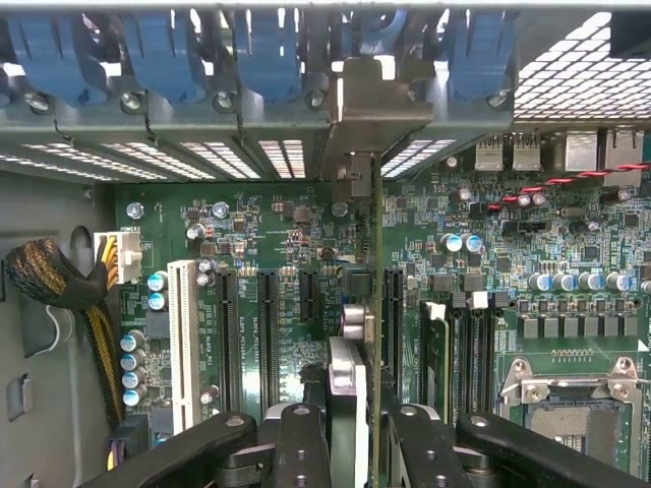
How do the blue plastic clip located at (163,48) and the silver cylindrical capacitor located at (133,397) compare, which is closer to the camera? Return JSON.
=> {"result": "blue plastic clip"}
